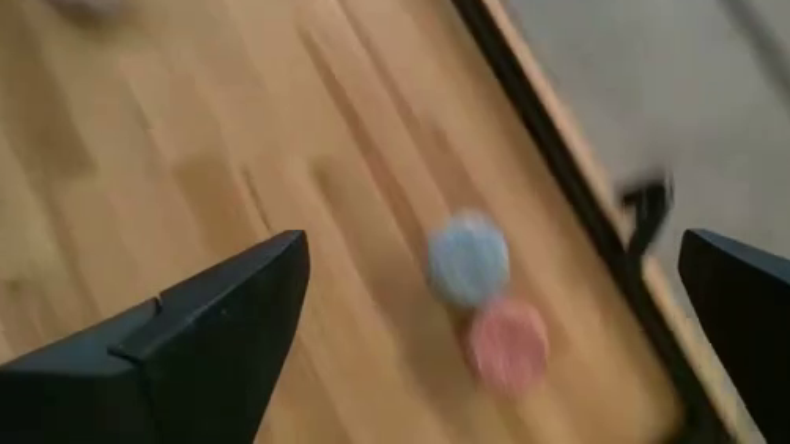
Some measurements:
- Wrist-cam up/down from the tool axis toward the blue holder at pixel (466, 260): down
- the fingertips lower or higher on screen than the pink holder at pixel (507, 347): higher
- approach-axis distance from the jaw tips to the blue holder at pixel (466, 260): 0.231 metres
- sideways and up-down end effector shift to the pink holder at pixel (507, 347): right 0.026 metres, down 0.205 metres
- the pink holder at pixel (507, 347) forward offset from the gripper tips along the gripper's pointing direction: 0.208 metres
